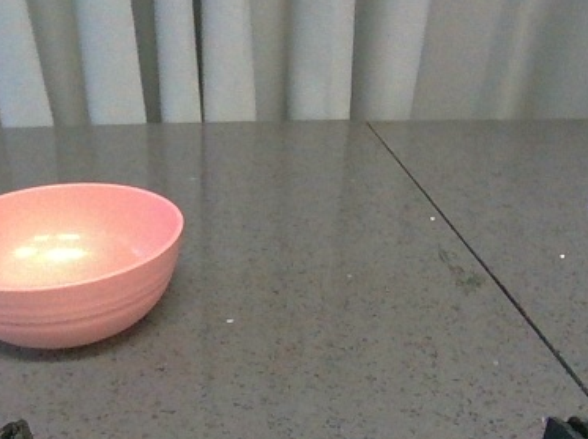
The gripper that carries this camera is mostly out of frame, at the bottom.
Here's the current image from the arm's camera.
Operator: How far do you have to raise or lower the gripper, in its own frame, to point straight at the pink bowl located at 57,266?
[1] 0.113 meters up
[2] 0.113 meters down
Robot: [2] 0.113 meters down
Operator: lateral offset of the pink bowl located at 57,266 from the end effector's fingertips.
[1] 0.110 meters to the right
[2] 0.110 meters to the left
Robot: [2] 0.110 meters to the left
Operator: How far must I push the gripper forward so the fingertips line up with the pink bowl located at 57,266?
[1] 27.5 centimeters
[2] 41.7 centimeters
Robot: [1] 27.5 centimeters
